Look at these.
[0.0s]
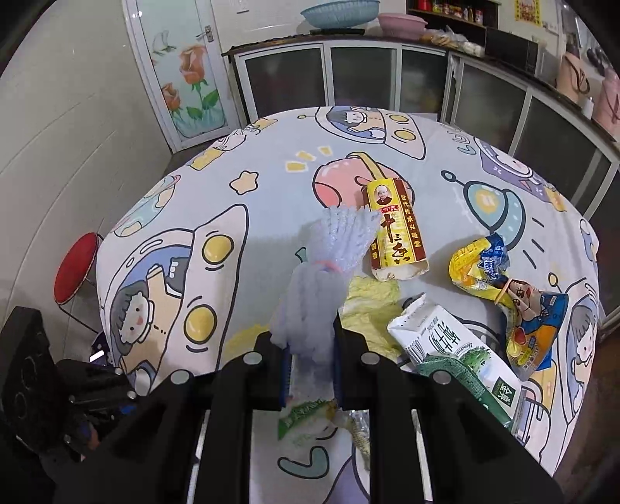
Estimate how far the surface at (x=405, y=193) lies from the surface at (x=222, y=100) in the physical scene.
1.989 m

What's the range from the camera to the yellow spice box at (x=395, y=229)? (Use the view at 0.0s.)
0.236 m

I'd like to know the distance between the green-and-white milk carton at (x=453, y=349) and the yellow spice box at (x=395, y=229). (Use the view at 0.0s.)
0.134 m

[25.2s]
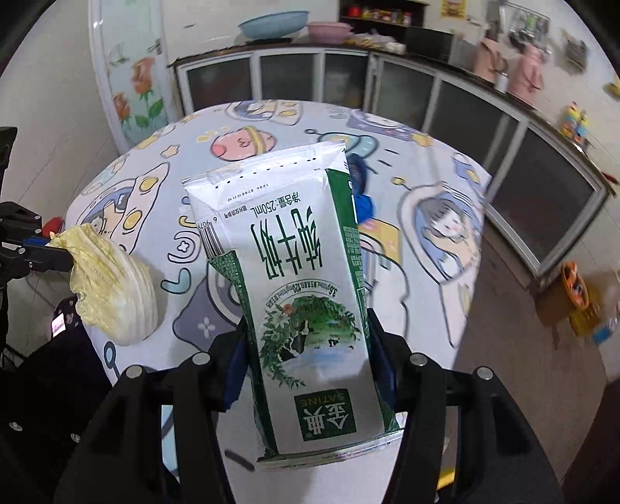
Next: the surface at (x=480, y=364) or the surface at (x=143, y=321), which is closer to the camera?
The surface at (x=143, y=321)

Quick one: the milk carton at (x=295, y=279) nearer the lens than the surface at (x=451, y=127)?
Yes

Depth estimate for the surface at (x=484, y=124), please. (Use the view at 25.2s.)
0.824 m

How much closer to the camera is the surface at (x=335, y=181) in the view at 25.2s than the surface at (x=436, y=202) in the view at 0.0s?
0.203 m

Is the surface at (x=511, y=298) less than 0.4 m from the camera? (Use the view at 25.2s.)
No

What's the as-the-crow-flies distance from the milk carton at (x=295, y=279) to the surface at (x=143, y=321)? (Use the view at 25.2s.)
0.189 m

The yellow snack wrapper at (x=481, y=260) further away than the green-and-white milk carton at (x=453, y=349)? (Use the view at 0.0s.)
Yes

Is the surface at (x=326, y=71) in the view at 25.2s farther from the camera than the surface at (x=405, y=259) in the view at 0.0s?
Yes

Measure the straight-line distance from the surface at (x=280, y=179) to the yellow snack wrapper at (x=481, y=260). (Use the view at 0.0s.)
0.306 m

